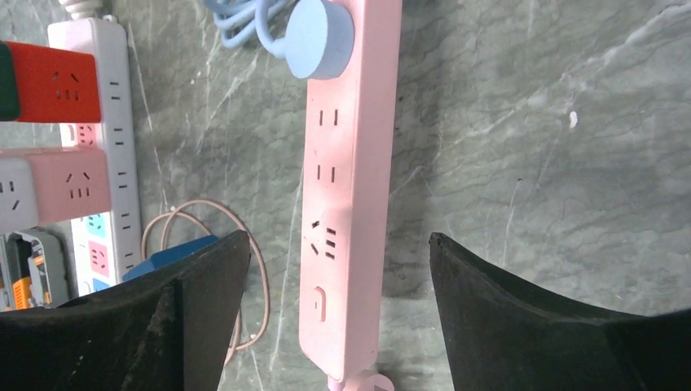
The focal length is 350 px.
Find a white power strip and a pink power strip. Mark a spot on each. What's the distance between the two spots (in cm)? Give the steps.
White power strip: at (107, 232), depth ≈ 34.9 cm
Pink power strip: at (351, 101), depth ≈ 16.2 cm
Offset in the image plane ≈ 25.7 cm
Depth offset = 34.9 − 16.2 = 18.7 cm
Straight-line distance = √(offset in the image plane² + depth offset²) = √(25.7² + 18.7²) = 31.8 cm
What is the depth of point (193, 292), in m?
0.10
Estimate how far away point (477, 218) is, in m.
0.21
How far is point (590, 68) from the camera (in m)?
0.17
